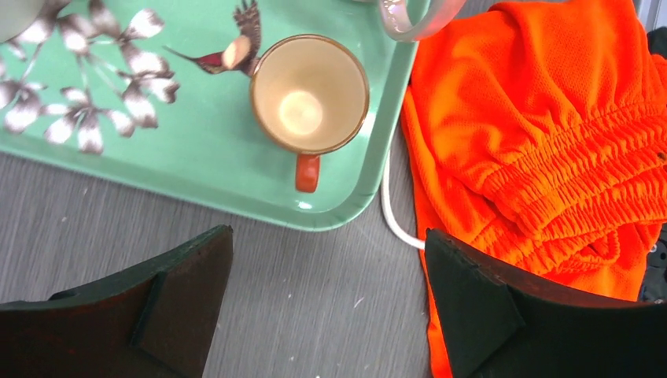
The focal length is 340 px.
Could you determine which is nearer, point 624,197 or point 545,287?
point 545,287

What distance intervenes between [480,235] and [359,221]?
0.082 m

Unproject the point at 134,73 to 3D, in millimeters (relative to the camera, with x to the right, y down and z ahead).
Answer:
(-127, -75, 215)

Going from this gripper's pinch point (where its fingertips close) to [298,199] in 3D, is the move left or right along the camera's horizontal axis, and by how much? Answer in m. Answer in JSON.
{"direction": "left", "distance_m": 0.022}

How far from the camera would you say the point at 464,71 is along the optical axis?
0.225m

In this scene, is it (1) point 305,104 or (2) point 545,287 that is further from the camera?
(1) point 305,104

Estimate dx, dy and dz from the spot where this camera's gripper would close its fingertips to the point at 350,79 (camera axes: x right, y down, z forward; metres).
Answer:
(0.012, -0.080, 0.040)

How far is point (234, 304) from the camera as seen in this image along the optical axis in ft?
0.761

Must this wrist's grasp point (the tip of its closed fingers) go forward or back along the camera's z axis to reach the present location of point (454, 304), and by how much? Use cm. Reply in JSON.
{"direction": "back", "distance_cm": 3.8}

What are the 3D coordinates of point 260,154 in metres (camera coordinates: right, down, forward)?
(-0.049, -0.025, 0.231)

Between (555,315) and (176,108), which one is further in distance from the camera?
(176,108)

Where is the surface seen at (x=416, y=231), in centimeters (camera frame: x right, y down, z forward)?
(6.2, 3.0, 25.5)

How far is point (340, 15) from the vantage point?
0.240m

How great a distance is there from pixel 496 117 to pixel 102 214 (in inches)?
10.28

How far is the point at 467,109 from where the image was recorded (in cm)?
22.7

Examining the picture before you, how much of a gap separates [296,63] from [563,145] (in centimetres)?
17.6

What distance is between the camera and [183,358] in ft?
0.327

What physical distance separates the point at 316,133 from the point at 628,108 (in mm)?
202

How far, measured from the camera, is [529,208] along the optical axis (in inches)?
7.98

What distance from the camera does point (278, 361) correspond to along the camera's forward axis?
23.8 centimetres

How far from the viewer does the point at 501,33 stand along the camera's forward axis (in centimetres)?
22.8

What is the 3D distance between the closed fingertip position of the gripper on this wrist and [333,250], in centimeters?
9.8

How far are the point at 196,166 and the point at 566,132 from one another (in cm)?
24.2

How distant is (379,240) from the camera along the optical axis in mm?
251

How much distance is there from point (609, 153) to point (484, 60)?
0.320 feet
